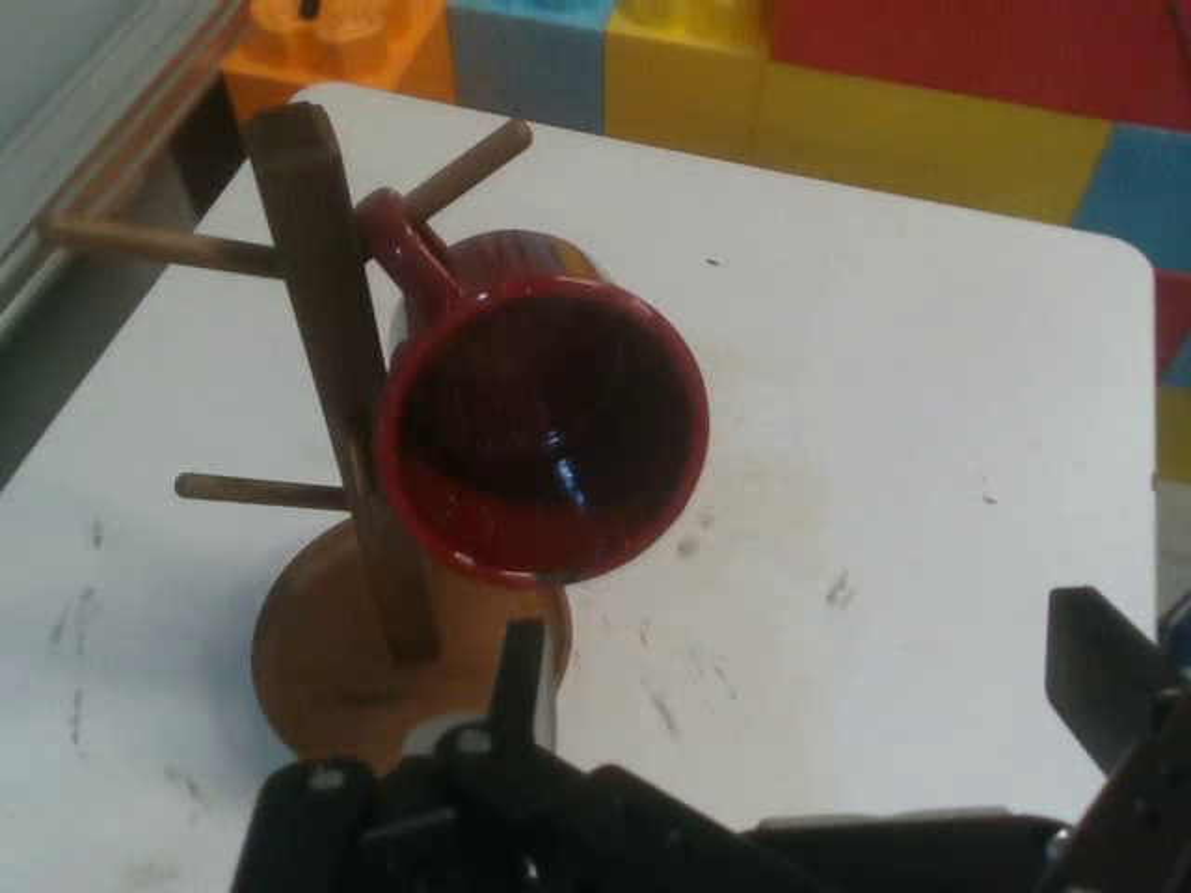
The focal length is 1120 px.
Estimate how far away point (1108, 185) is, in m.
1.01
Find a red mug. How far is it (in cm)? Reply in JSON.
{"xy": [544, 413], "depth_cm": 40.6}
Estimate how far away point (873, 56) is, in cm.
98.0
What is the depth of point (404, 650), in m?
0.52
